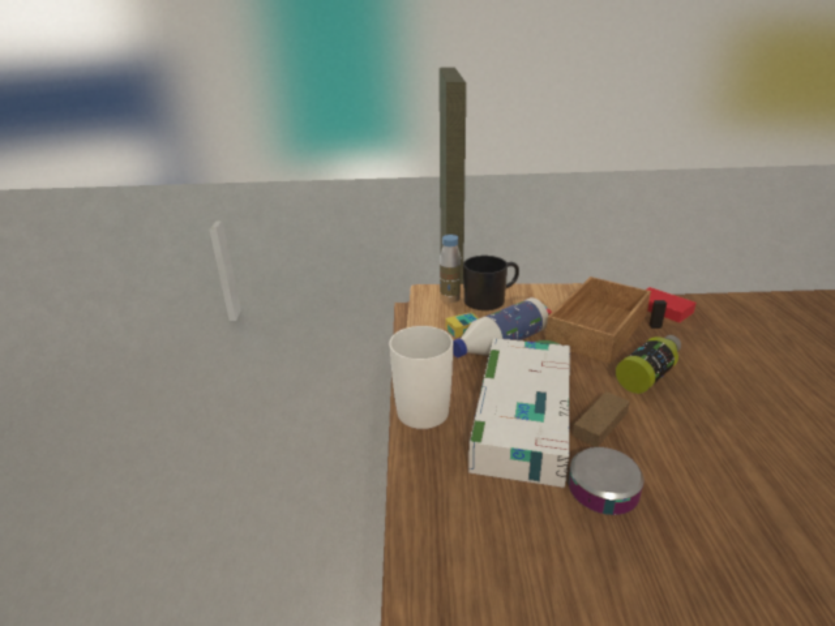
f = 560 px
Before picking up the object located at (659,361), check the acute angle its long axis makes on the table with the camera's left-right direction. 43 deg
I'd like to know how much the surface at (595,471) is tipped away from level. 0 deg
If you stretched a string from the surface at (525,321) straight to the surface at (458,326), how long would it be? 4.7 in
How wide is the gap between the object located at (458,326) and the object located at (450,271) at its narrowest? 3.4 in
